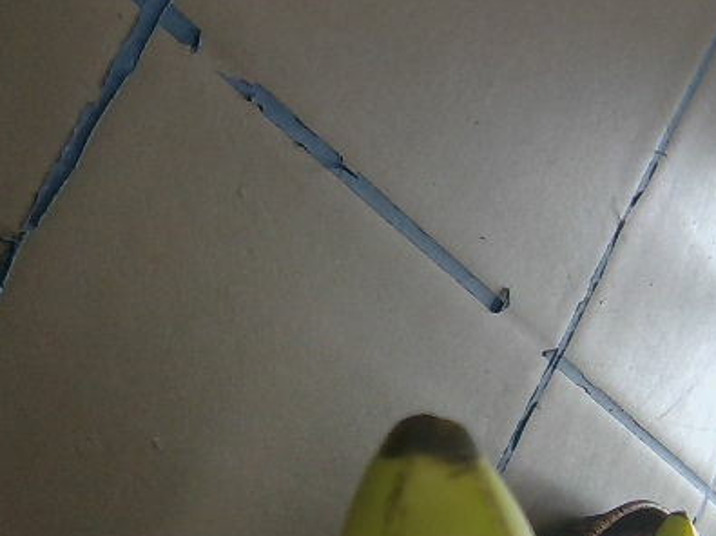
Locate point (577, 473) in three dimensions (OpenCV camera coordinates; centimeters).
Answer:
(17.8, 16.7, 68.0)

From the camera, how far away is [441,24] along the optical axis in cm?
45.9

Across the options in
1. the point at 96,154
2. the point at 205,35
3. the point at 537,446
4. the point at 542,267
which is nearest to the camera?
the point at 96,154

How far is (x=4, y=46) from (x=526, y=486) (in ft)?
1.570

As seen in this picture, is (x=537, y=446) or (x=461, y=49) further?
(x=537, y=446)

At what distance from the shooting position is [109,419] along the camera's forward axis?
0.371m

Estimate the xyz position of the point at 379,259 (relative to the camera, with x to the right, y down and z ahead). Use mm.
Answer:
(12, -4, 467)

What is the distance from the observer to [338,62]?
1.367 ft

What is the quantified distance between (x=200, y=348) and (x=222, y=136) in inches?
3.90

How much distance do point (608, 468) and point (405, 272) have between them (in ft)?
1.122

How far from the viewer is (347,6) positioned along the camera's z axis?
1.357 feet

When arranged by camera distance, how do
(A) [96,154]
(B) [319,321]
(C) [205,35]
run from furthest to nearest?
(B) [319,321]
(C) [205,35]
(A) [96,154]

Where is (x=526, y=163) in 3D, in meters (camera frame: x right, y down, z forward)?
(0.105, -0.065, 0.539)

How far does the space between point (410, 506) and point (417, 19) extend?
37.3cm

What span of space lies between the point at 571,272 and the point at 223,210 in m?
0.305

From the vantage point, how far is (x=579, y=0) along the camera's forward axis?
21.12 inches

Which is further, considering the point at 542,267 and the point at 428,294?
the point at 542,267

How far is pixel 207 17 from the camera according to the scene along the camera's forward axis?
0.363m

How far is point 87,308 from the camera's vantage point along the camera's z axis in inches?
13.87

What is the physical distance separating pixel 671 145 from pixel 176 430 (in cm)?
45.0

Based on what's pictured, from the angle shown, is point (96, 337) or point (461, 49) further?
point (461, 49)

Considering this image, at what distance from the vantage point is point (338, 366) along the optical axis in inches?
18.23

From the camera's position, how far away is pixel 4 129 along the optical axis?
315 mm
